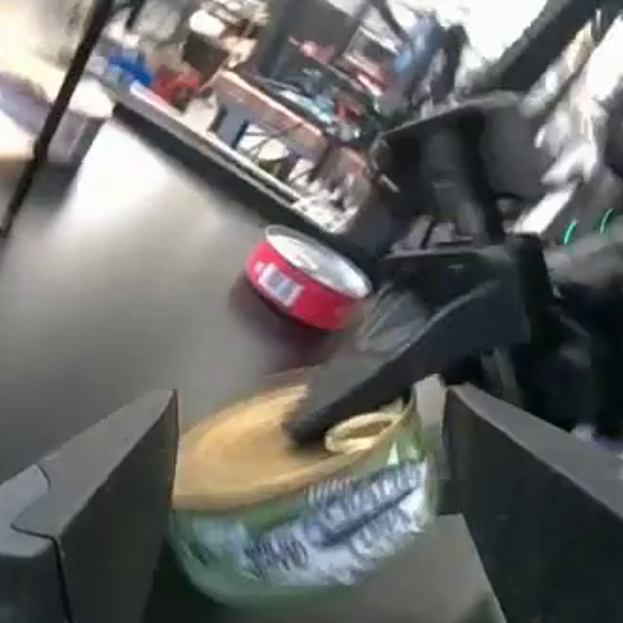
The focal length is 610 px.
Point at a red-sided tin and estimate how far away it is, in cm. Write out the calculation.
Pixel: (310, 284)
Endpoints: (255, 247), (353, 310)
Apparent span = √((353 − 255)² + (310 − 247)²) = 117 px
Actual span ≈ 8.1 cm
Depth = focal length × actual span / apparent span = 610 × 8.1 / 117 = 42.2 cm
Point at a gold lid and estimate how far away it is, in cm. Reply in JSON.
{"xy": [240, 467], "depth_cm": 16.7}
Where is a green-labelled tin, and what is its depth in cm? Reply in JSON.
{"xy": [293, 516], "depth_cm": 15.1}
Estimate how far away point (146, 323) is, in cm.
30.8
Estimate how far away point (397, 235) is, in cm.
58.9
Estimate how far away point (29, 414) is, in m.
0.214
